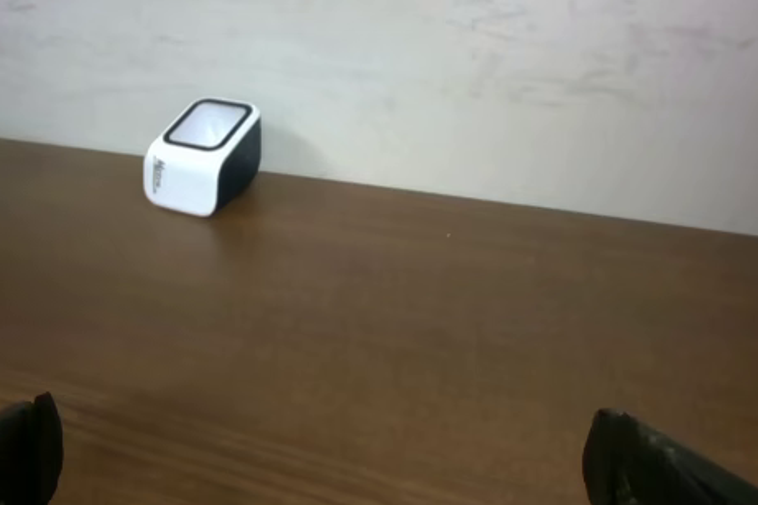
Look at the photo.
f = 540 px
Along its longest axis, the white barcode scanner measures fourteen centimetres.
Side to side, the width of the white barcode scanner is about ten centimetres.
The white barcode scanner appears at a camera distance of fifty-three centimetres.
